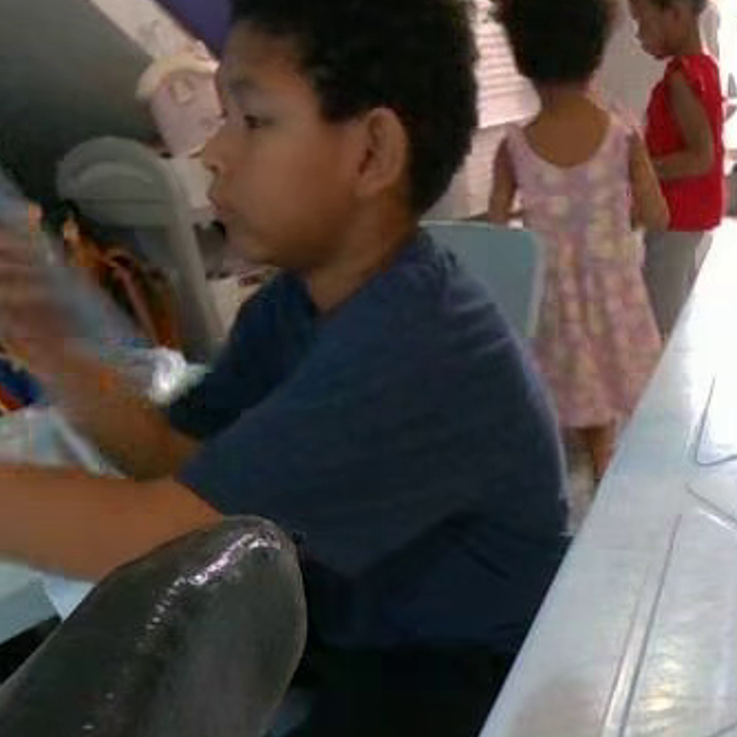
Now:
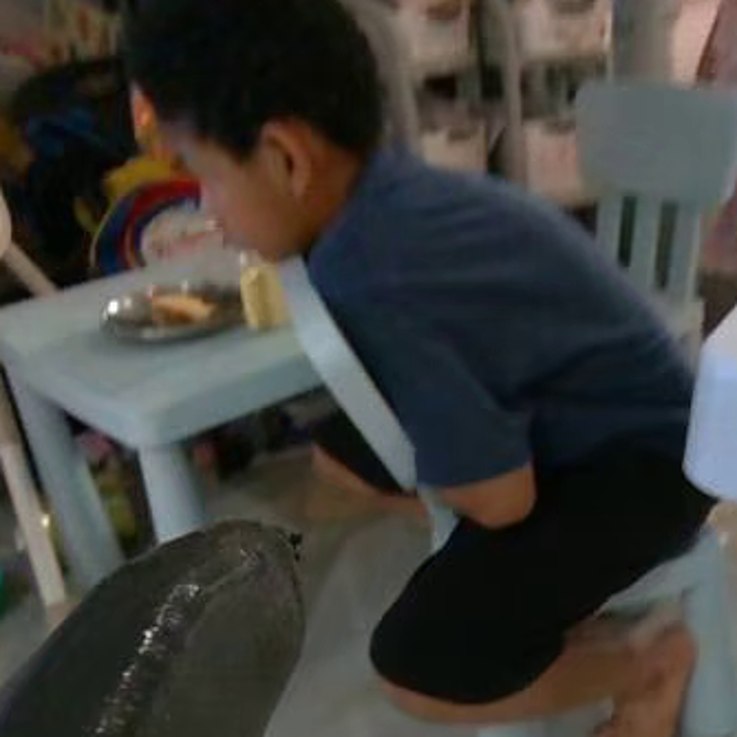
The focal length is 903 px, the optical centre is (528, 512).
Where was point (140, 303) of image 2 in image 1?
out of view
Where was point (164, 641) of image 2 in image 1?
on the gripper
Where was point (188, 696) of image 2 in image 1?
on the gripper
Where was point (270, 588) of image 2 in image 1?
on the gripper
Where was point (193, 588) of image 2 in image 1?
on the gripper
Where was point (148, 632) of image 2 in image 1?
on the gripper
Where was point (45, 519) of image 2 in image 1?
out of view
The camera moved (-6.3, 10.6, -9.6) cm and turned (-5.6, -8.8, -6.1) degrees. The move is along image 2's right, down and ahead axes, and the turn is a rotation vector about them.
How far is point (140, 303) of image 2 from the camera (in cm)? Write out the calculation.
Same point in image 1: out of view, so can't triangulate
Depth by eye ≈ 112.4 cm
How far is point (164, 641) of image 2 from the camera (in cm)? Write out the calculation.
Same point in image 1: it moves with the camera, so can't triangulate
Depth by eye ≈ 7.0 cm
